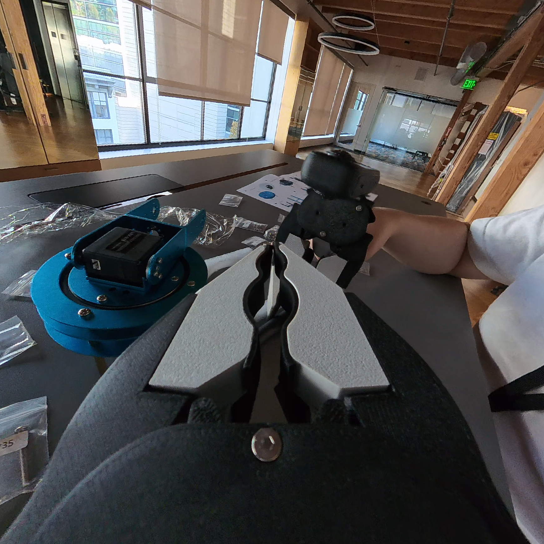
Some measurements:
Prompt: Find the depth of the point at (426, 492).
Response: 4.4 cm

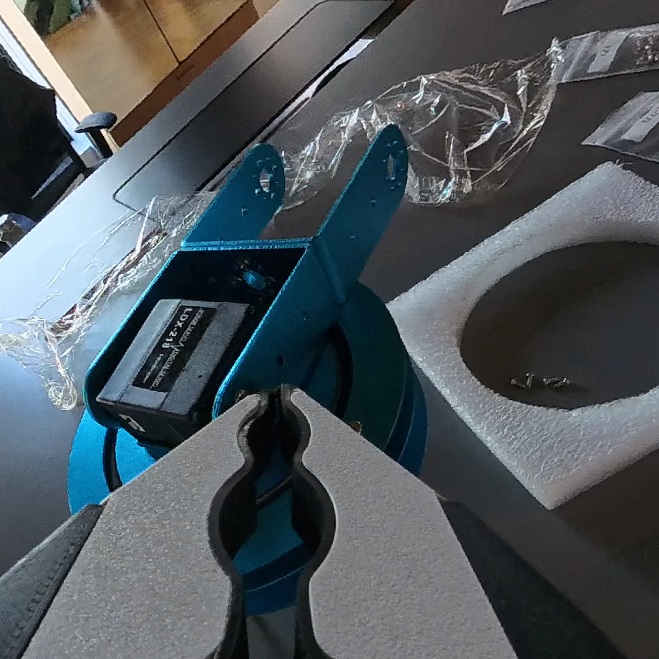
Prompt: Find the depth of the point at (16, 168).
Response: 235.4 cm

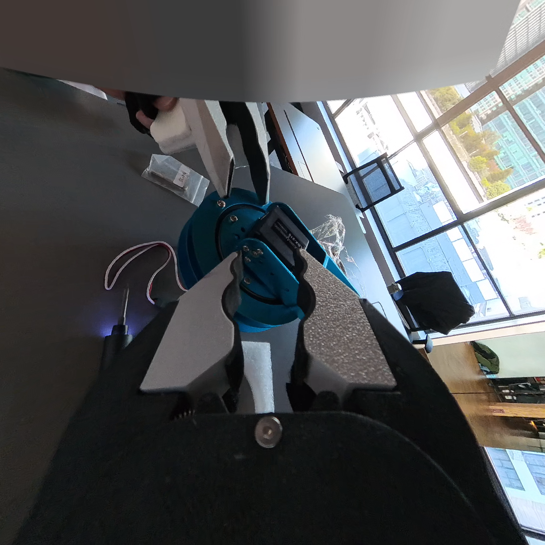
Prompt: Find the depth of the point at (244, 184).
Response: 33.1 cm

